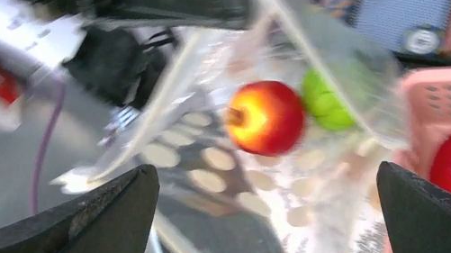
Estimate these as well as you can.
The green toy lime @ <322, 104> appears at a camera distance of 351 millimetres.
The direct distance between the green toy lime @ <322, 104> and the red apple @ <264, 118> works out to 56 millimetres.
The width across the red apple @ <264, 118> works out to 72 millimetres.
